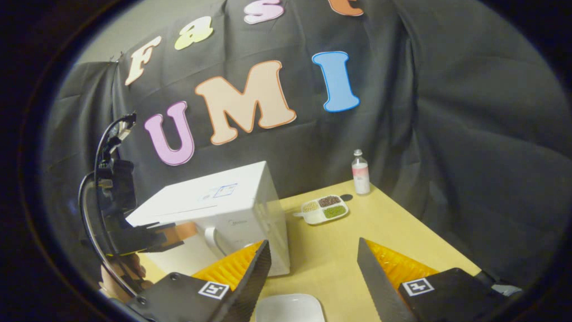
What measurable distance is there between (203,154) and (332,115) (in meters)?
0.56

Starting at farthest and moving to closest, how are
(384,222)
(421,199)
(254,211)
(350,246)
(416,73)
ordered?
1. (421,199)
2. (416,73)
3. (384,222)
4. (350,246)
5. (254,211)

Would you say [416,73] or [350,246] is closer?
[350,246]

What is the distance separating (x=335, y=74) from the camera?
616mm

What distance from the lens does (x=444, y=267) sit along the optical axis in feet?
0.65

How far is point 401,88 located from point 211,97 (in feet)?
2.67

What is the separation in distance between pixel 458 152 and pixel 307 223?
68.1cm

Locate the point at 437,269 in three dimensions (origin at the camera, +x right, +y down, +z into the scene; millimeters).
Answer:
(316, 267, 206)

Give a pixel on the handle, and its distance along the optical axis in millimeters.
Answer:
[212,241], 274 millimeters

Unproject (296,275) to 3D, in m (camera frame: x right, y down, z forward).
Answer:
(0.013, 0.317, 0.354)

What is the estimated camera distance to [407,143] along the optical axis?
717mm

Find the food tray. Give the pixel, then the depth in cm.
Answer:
(324, 209), 59.2 cm

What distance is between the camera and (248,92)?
0.63 m

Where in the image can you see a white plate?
(291, 316)

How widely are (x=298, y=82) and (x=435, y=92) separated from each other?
1.905 ft

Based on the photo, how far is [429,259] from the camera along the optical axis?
0.24 m

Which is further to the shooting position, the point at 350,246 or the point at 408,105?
the point at 408,105

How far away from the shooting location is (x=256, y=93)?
635 mm

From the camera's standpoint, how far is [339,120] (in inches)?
26.91

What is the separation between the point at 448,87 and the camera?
0.41 metres
